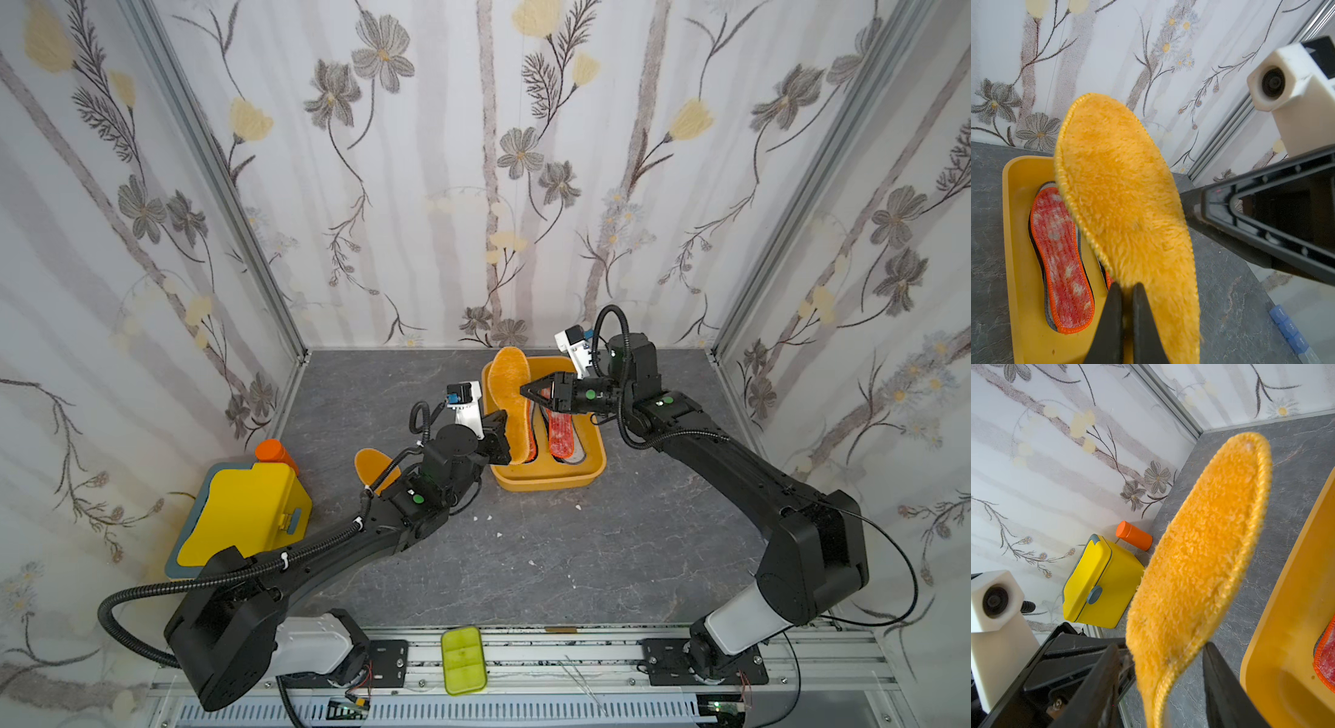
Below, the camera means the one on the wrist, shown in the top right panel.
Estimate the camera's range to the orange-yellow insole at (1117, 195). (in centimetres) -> 11
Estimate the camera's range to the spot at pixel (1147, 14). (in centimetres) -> 43
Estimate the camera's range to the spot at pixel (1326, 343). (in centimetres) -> 56
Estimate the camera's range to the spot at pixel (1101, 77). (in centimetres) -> 47
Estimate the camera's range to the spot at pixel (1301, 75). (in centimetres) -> 14
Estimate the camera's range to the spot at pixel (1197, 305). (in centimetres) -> 11
